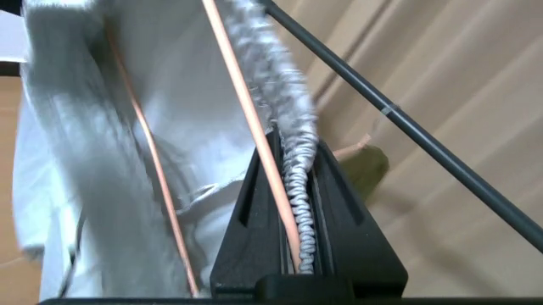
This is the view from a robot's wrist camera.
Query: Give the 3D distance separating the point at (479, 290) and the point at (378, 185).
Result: They're about 0.297 metres apart.
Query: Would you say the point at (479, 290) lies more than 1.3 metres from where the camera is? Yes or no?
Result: No.
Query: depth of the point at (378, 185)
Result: I'd estimate 0.654 metres.
